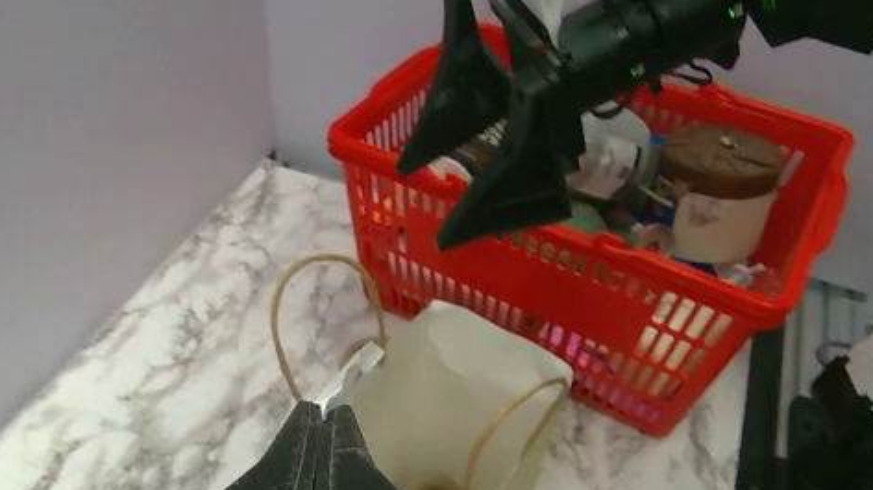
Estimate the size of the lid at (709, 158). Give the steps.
Actual size ≈ 11.2 cm
Edges: (665, 145), (778, 178)
Size in pixels = √((778 - 665)² + (178 - 145)²) = 118 px
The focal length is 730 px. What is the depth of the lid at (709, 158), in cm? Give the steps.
Distance = focal length · actual size / size in pixels = 730 · 11.2 / 118 = 69.3 cm
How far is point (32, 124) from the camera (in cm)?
67.3
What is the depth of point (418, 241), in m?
0.750
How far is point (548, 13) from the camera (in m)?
0.369
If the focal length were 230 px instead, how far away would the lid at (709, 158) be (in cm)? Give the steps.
Distance = focal length · actual size / size in pixels = 230 · 11.2 / 118 = 21.8 cm
